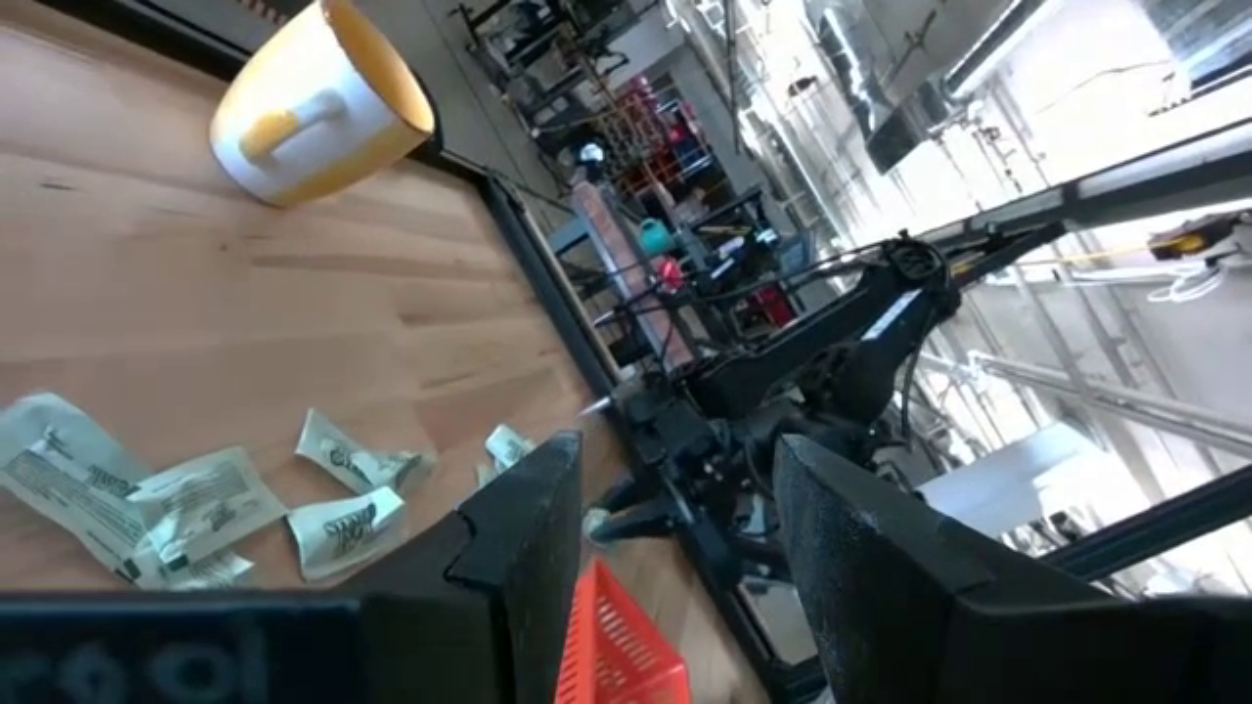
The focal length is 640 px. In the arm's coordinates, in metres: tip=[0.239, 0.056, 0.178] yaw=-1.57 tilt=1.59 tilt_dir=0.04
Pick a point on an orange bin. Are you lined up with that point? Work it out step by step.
Orange bin: pixel (623, 667)
Where the gripper would land if lowered vertically: below the picture
Offset right in the picture ≈ 0.222 m
Offset up in the picture ≈ 0.241 m
Picture right, in the arm's axes = (cos(yaw), sin(yaw)) = (cos(-1.57), sin(-1.57)) = (0.001, -1.000)
Picture up, in the arm's axes = (-sin(yaw), cos(yaw)) = (1.000, 0.001)
Move = offset right × picture right + offset up × picture up = 0.222 × (0.001, -1.000) + 0.241 × (1.000, 0.001) = (0.241, -0.222) m
Goal = tip + move = (0.239, 0.056) + (0.241, -0.222) = (0.480, -0.166) m
Length of the move = √(0.241² + (-0.222)²) = 0.328 m
Lined up (within 0.02 m)? 0.328 ≥ 0.02, so no
